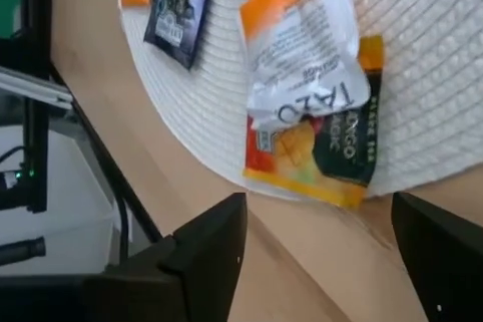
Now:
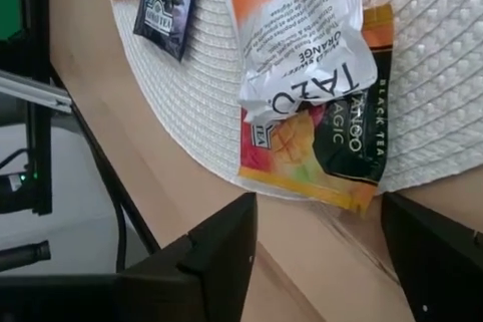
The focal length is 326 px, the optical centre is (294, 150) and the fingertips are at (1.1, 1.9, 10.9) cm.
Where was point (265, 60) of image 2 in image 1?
[271, 75]
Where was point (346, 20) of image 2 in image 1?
[344, 46]
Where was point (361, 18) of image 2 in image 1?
[357, 45]
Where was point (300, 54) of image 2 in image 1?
[303, 72]
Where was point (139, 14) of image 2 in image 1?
[150, 23]
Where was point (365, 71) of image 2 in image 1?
[359, 90]
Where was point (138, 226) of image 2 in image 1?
[140, 217]
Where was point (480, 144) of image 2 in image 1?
[453, 157]
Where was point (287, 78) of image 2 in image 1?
[291, 92]
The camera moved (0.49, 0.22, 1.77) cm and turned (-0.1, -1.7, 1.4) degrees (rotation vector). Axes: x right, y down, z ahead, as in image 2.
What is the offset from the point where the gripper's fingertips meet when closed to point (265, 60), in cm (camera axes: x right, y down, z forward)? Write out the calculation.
In image 1: (271, 75)
Lens distortion: small
Corrected for the turn = (271, 75) rotated by (0.1, 1.7, -1.4) degrees = (279, 75)
Parallax in y = 75 - 60 = 15 px
Pixels from centre = 75 - 150 = -75 px
Depth = (focal length × move down - pixels from centre × move ahead) / parallax = (326 × 0.22 - (-75) × 1.77) / 15 = (71.72 - (-132.75)) / 15 = 204.47 / 15 = 13.6 cm
Right of the camera = (x - centre x) × depth / focal length = (265 - 294) × 13.6 / 326 = -1.2 cm
Down from the camera = (y - centre y) × depth / focal length = (60 - 150) × 13.6 / 326 = -3.8 cm
Offset = (right, down, depth) - fingertips = (-1.2, -3.8, 13.6) - (1.1, 1.9, 10.9) = (-2.3, -5.7, 2.7) cm
Between the fingers? no
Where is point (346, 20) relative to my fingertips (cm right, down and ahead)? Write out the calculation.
In image 1: (344, 46)
Lens distortion: small
Corrected for the turn = (344, 46) rotated by (0.1, 1.7, -1.4) degrees = (351, 44)
Parallax in y = 44 - 20 = 24 px
Pixels from centre = 44 - 150 = -106 px
Depth = (focal length × move down - pixels from centre × move ahead) / parallax = (326 × 0.22 - (-106) × 1.77) / 24 = (71.72 - (-187.62)) / 24 = 259.34 / 24 = 10.8 cm
Right of the camera = (x - centre x) × depth / focal length = (346 - 294) × 10.8 / 326 = 1.7 cm
Down from the camera = (y - centre y) × depth / focal length = (20 - 150) × 10.8 / 326 = -4.3 cm
Offset = (right, down, depth) - fingertips = (1.7, -4.3, 10.8) - (1.1, 1.9, 10.9) = (0.6, -6.2, -0.1) cm
Between the fingers? no
